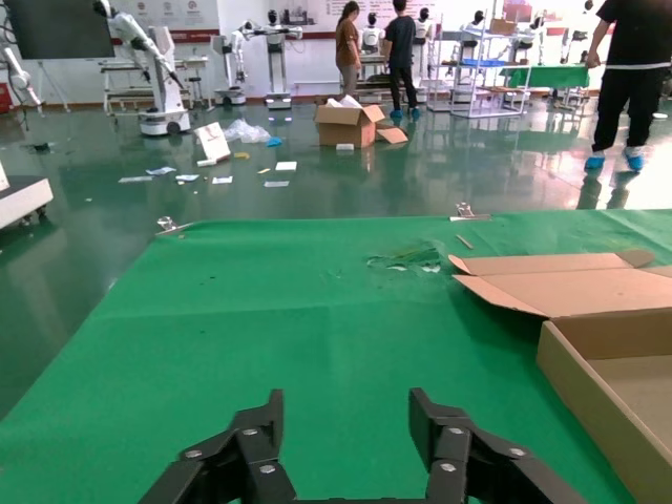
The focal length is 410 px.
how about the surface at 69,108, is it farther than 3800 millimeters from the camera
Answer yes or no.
yes
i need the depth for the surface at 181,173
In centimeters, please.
332.7 centimeters
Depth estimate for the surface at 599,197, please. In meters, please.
2.633 meters
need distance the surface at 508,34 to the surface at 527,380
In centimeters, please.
534.9 centimeters
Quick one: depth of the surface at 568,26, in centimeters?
519.1 centimeters
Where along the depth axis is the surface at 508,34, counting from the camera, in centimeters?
472.0 centimeters
